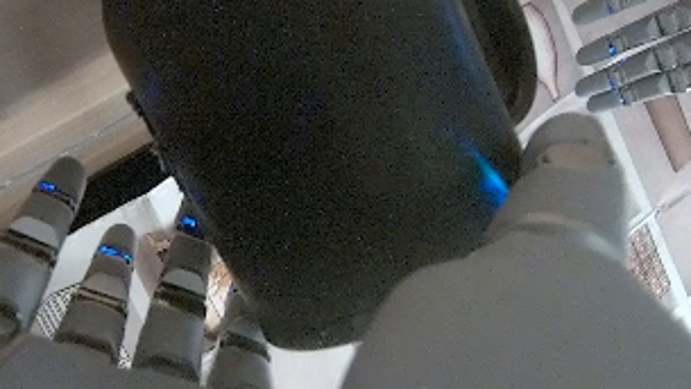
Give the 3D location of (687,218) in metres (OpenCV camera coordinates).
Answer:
(0.509, 0.042, 0.897)

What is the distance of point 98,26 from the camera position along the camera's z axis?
0.538 ft

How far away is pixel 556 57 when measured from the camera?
2.624ft

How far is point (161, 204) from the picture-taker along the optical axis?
510 millimetres

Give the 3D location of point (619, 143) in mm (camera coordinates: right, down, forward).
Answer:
(385, -62, 842)

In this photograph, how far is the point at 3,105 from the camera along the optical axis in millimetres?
171

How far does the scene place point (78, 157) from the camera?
359 millimetres

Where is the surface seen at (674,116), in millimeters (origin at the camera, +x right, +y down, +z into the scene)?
(480, -101, 895)

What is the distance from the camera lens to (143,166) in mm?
553

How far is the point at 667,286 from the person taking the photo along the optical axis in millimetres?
872

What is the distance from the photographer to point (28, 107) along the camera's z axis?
7.48 inches

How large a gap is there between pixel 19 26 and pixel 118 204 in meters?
0.412

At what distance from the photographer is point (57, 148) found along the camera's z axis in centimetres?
28.8
